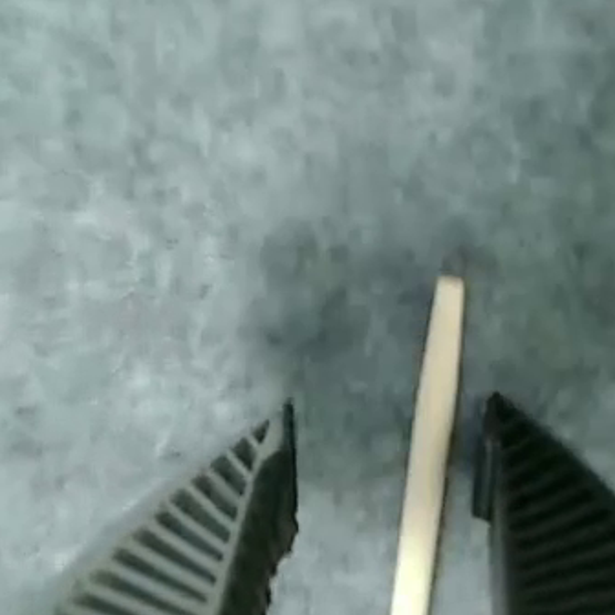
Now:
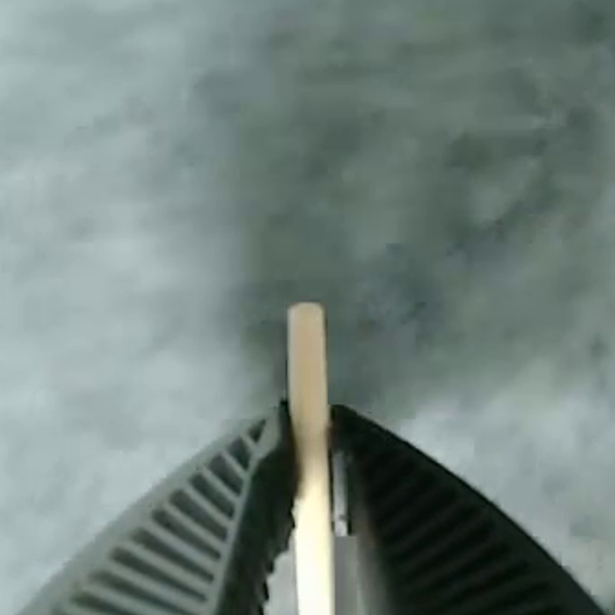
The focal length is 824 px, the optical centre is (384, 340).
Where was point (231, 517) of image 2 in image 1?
on the gripper
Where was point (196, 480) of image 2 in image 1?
on the gripper
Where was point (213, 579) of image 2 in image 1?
on the gripper
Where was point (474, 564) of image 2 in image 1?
on the gripper
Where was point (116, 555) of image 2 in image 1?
on the gripper
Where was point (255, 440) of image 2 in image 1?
on the gripper
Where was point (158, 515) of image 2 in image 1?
on the gripper
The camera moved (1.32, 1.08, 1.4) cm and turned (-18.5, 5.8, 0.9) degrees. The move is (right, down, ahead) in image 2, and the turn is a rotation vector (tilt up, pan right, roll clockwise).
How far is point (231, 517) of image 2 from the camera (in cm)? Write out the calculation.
In image 1: it moves with the camera, so can't triangulate
Estimated depth ≈ 10.6 cm
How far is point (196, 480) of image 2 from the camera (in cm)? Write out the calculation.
In image 1: it moves with the camera, so can't triangulate
Estimated depth ≈ 11.0 cm
